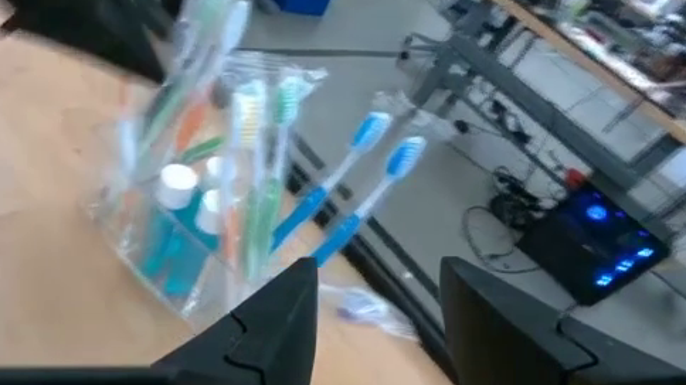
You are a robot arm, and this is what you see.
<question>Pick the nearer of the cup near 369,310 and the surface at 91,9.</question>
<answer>The surface at 91,9</answer>
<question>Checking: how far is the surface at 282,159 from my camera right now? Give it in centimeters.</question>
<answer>Approximately 28.8 centimeters</answer>
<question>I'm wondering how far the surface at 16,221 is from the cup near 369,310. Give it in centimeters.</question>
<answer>Approximately 28.2 centimeters</answer>
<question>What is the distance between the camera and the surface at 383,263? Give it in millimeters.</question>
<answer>Approximately 437 millimeters</answer>
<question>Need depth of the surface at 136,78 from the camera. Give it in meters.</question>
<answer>Approximately 0.259 meters</answer>
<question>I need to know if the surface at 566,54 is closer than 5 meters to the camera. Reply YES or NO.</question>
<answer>YES</answer>
